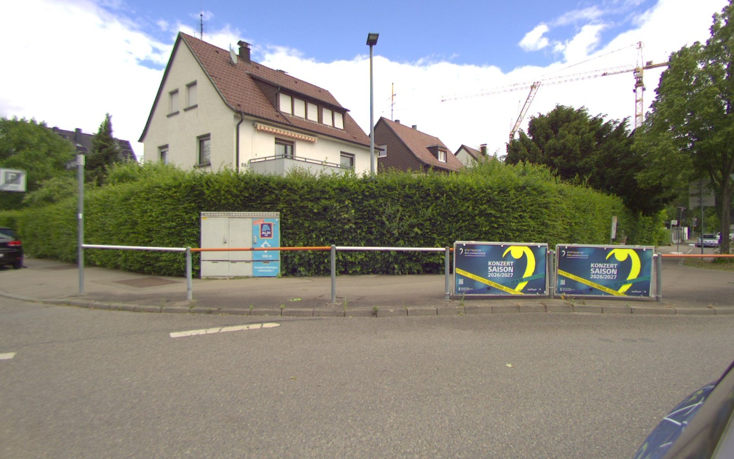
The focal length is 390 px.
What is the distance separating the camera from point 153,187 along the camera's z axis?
1034 centimetres

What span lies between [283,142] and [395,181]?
1090 centimetres

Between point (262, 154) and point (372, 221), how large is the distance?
10.3 metres

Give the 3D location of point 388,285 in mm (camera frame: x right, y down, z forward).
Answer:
(458, 1157, 8436)

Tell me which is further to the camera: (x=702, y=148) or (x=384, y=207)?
(x=702, y=148)

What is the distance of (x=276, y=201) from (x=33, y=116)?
37.8 m

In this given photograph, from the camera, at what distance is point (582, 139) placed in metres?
19.9

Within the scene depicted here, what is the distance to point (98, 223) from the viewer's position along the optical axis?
1226 centimetres

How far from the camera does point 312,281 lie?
29.6ft

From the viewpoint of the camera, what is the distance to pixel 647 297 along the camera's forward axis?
7.68 metres

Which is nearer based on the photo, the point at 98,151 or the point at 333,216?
the point at 333,216

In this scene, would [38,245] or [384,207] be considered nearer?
[384,207]

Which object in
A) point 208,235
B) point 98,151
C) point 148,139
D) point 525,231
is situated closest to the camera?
point 208,235

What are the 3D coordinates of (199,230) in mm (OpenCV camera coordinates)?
(-4307, 27, 10048)

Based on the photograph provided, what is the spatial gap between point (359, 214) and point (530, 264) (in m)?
4.51

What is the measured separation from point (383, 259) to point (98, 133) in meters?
26.8

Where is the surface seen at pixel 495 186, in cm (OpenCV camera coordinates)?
(348, -112, 1068)

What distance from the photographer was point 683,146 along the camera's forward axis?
19.4 m

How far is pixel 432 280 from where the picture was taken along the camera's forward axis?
9123 mm

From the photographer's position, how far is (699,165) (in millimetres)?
18518

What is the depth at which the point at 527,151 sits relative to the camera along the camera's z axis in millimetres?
21382

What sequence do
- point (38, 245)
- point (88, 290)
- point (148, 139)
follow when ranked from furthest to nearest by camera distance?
point (148, 139)
point (38, 245)
point (88, 290)

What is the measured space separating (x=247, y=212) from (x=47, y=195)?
44.2 ft
